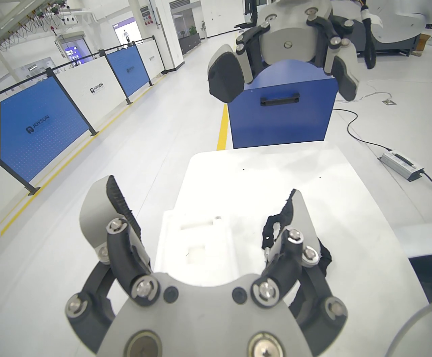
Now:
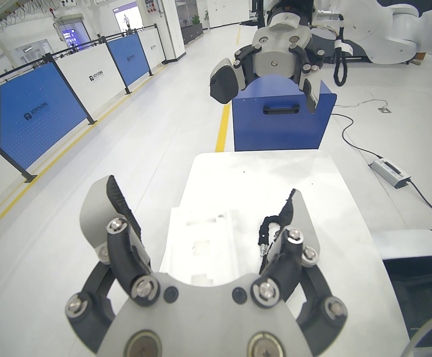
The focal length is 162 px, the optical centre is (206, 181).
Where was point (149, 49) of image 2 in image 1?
[148, 60]
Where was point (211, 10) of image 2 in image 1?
[207, 20]
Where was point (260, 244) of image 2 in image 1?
[263, 247]
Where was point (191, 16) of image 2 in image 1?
[188, 27]
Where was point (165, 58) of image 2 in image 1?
[164, 68]
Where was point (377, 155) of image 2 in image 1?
[386, 147]
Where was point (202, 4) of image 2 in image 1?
[198, 15]
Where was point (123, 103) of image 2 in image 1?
[124, 113]
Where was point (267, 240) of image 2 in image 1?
[272, 241]
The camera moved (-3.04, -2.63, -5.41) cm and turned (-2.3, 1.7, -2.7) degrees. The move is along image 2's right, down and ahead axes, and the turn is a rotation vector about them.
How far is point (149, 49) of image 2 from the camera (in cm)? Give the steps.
Same point in image 1: (148, 60)
Lens distortion: too large to triangulate
Depth by eye ≈ 455.1 cm
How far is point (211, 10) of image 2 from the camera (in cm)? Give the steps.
Same point in image 1: (207, 20)
Lens distortion: too large to triangulate
Depth by eye ≈ 545.6 cm
